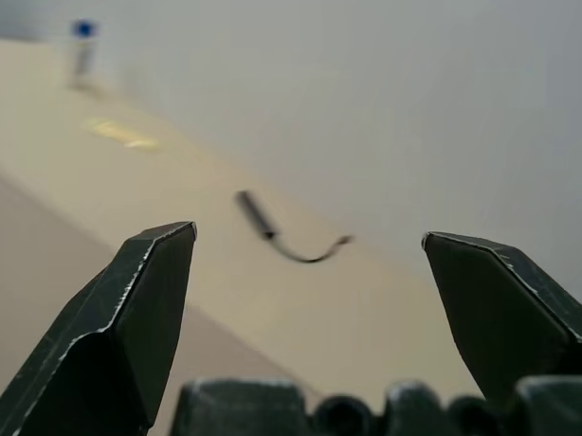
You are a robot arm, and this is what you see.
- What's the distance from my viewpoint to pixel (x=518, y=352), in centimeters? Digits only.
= 6.7
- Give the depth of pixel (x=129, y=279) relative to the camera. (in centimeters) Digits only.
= 6.5
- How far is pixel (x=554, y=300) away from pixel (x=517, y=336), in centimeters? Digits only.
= 0.9
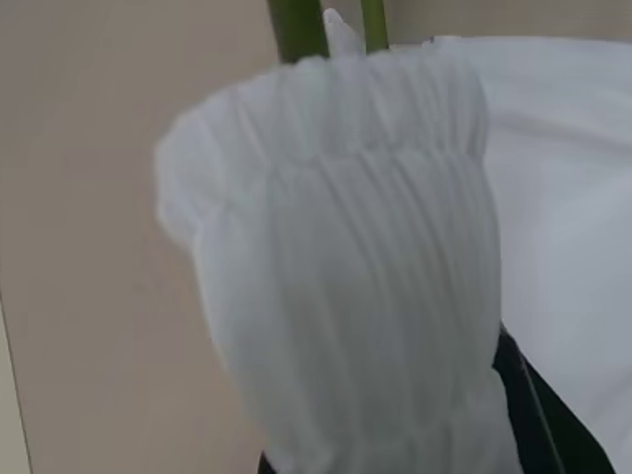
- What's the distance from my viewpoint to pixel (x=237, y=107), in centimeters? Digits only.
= 6.5
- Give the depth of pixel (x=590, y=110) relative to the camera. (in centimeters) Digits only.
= 26.2
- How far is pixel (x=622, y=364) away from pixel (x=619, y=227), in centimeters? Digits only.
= 5.4
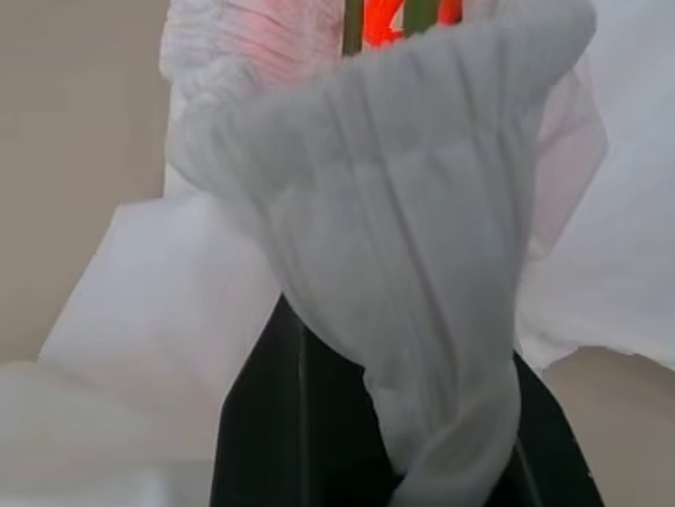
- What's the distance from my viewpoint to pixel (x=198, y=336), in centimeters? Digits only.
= 20.8
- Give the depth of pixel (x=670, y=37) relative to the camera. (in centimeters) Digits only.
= 20.3
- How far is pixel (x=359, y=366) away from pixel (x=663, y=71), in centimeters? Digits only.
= 17.6
